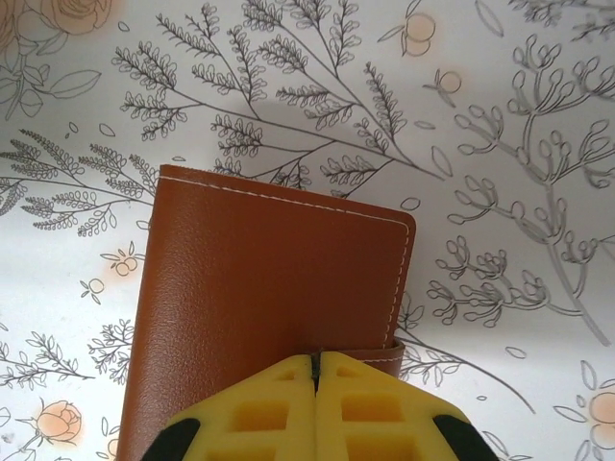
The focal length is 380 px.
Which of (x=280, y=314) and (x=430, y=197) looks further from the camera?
(x=430, y=197)

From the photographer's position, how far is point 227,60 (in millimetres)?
129

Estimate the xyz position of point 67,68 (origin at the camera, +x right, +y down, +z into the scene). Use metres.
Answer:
(-0.088, -0.059, 0.135)

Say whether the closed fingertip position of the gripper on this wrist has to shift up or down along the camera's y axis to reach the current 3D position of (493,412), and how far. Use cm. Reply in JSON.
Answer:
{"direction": "down", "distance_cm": 2.7}

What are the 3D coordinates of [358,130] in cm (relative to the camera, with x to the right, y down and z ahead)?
(1.6, -3.4, 12.6)

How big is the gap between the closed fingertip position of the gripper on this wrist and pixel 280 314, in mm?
17

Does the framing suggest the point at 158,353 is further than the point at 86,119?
No

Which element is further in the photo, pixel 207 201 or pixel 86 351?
pixel 86 351

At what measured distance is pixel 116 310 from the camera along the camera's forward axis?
140mm

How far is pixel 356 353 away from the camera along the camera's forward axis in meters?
0.105

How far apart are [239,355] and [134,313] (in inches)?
2.50

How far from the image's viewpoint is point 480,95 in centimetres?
12.1

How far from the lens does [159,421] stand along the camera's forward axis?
9.8 centimetres

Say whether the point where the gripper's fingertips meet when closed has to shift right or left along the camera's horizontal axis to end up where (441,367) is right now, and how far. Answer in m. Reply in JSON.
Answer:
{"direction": "right", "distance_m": 0.044}

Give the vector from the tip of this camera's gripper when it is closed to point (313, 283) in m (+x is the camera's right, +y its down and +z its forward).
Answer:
(0.000, -0.021, 0.007)

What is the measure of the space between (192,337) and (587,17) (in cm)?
15.1

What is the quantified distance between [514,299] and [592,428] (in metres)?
0.051

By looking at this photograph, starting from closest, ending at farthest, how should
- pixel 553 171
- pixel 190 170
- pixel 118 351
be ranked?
pixel 190 170
pixel 553 171
pixel 118 351

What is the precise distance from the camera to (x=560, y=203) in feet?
0.397

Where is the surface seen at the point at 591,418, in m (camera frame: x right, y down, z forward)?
(0.095, 0.063, 0.125)

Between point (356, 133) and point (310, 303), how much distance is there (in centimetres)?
6.0

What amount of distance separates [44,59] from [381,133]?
125 mm

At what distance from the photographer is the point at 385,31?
123 millimetres

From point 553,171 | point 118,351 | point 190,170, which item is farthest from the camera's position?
point 118,351

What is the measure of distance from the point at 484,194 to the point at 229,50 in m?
0.099

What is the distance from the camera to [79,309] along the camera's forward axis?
0.142 meters

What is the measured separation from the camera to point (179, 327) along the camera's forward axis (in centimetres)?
9.5
